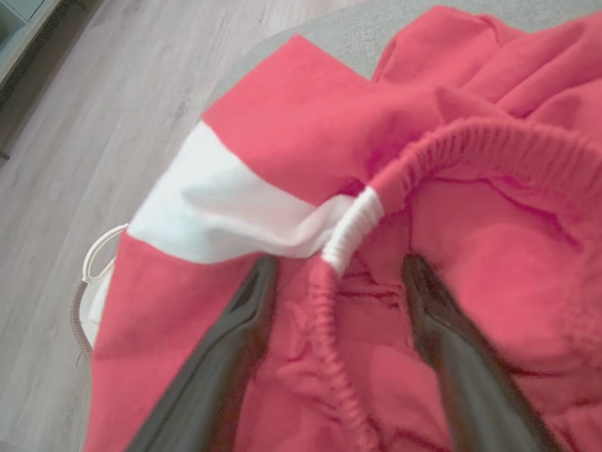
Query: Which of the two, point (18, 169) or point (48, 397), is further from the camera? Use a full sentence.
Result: Between point (18, 169) and point (48, 397), the object deeper in the scene is point (18, 169).
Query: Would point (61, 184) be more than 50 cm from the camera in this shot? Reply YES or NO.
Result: YES
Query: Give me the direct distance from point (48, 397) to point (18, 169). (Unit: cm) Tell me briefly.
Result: Straight-line distance, point (48, 397) to point (18, 169): 94.9 cm.
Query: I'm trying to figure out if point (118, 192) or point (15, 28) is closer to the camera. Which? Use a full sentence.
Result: Measured from the camera, the closer of point (118, 192) and point (15, 28) is point (118, 192).
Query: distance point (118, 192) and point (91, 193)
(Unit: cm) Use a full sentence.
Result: Measured in 3D, the distance from point (118, 192) to point (91, 193) is 12.3 cm.
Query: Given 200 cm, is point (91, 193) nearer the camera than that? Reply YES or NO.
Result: YES
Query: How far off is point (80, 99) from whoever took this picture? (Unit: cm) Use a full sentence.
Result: Point (80, 99) lies at roughly 134.8 cm from the camera.
